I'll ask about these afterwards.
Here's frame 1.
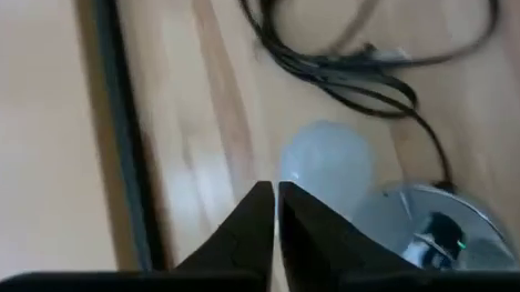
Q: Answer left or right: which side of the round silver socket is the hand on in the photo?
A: Left.
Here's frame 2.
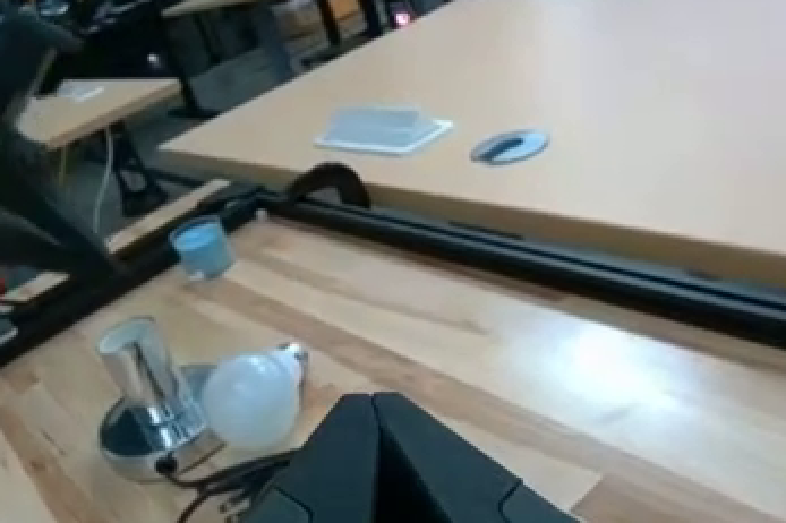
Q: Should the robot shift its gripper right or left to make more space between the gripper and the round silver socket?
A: Right.
